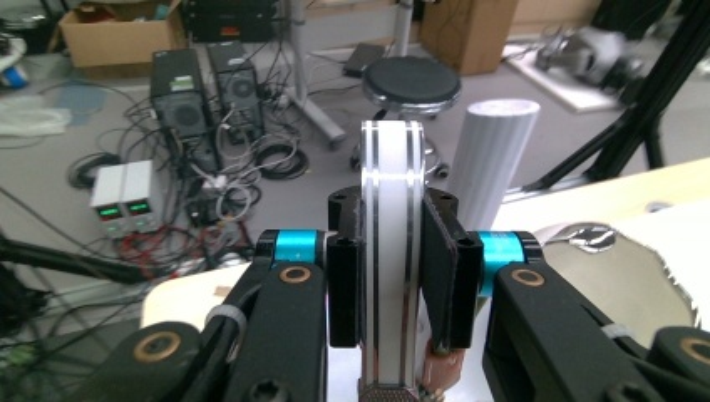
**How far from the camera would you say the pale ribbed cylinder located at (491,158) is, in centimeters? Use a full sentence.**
In this image, the depth of the pale ribbed cylinder located at (491,158) is roughly 11.1 cm.

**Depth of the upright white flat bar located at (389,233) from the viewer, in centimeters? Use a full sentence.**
The camera sees the upright white flat bar located at (389,233) at a depth of 8.6 cm.

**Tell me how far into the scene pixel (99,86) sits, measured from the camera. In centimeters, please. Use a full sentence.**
The camera sees pixel (99,86) at a depth of 199.2 cm.

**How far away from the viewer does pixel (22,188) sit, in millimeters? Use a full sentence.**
Pixel (22,188) sits 1391 mm from the camera.

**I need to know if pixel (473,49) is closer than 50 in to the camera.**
Nope.

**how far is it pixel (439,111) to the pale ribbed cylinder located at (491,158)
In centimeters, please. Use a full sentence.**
The distance separating pixel (439,111) and the pale ribbed cylinder located at (491,158) is roughly 105.5 cm.

